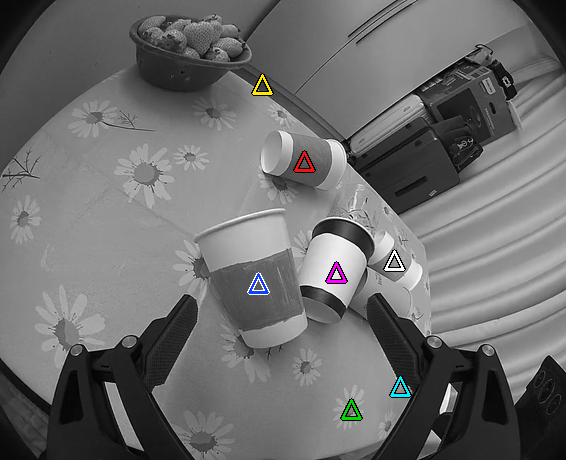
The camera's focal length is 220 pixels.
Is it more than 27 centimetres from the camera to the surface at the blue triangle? No.
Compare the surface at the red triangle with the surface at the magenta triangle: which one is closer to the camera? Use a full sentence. For the surface at the red triangle versus the surface at the magenta triangle, closer to the camera is the surface at the magenta triangle.
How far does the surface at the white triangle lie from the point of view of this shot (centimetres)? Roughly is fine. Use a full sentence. The camera sees the surface at the white triangle at a depth of 29 centimetres.
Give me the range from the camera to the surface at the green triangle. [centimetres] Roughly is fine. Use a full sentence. The photo places the surface at the green triangle at a depth of 21 centimetres.
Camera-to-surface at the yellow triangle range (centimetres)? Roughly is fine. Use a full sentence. The camera is separated from the surface at the yellow triangle by 123 centimetres.
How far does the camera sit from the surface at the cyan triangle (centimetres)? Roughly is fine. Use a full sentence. The surface at the cyan triangle sits 28 centimetres from the camera.
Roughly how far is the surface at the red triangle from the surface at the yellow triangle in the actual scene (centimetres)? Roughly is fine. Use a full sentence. The surface at the red triangle and the surface at the yellow triangle are 139 centimetres apart.
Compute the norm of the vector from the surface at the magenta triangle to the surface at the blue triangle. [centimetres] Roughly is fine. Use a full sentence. The Euclidean distance from the surface at the magenta triangle to the surface at the blue triangle measures 8 centimetres.
